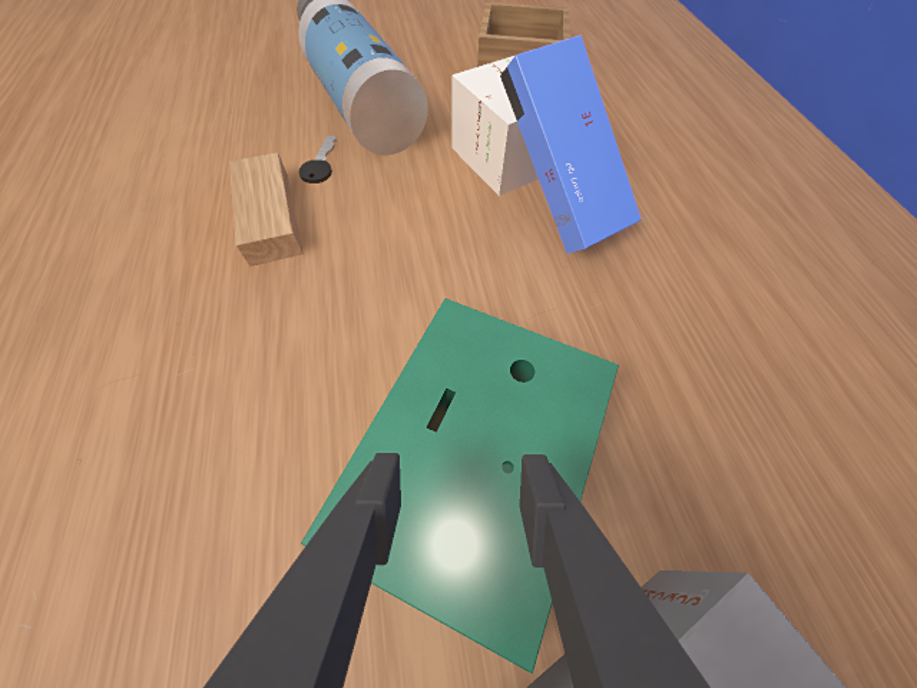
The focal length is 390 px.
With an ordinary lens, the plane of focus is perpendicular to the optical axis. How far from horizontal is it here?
30°
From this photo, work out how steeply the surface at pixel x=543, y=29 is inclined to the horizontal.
90°
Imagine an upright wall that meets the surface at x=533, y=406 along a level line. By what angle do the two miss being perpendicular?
0°
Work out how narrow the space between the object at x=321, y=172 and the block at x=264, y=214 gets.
0.8 cm
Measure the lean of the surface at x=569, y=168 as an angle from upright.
52°
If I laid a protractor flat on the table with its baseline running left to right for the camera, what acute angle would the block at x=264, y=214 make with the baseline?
71°
